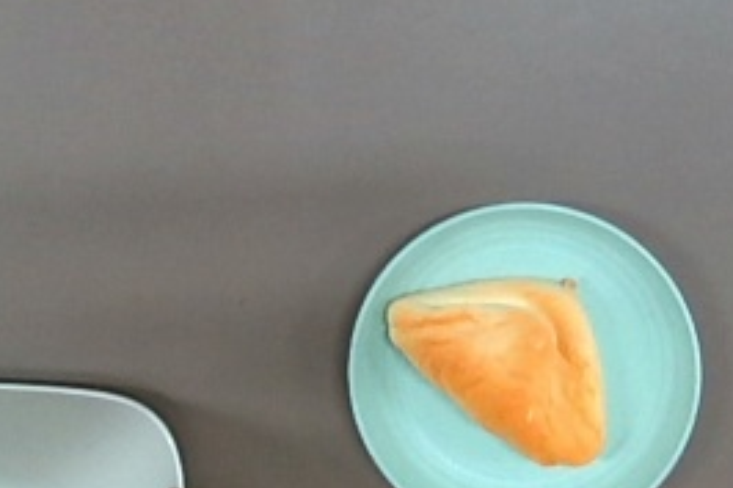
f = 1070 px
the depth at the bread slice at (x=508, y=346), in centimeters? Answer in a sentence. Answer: The distance between the lens and the bread slice at (x=508, y=346) is 58.2 centimeters.
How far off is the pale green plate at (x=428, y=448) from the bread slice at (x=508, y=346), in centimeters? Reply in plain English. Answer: Straight-line distance, the bread slice at (x=508, y=346) to the pale green plate at (x=428, y=448): 9.3 centimeters.
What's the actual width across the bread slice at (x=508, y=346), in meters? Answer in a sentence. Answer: The bread slice at (x=508, y=346) is approximately 0.101 meters in width.
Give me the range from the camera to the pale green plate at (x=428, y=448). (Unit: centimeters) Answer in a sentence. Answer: The z-distance from the camera to the pale green plate at (x=428, y=448) is 62.6 centimeters.
